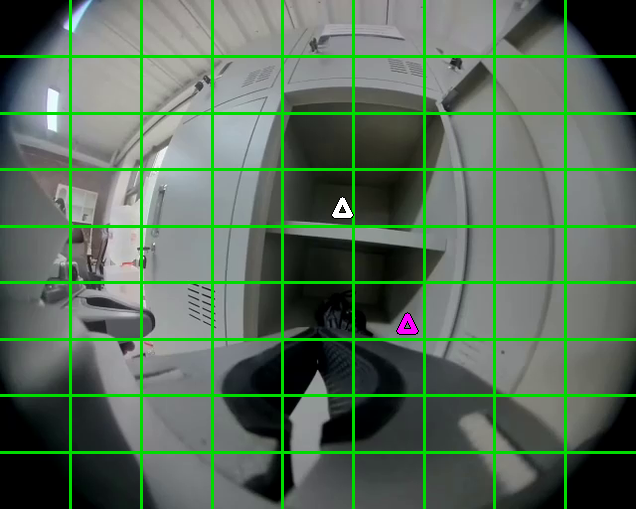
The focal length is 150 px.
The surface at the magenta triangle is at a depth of 268 mm.
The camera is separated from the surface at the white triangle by 557 mm.
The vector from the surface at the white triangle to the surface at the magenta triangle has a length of 444 mm.
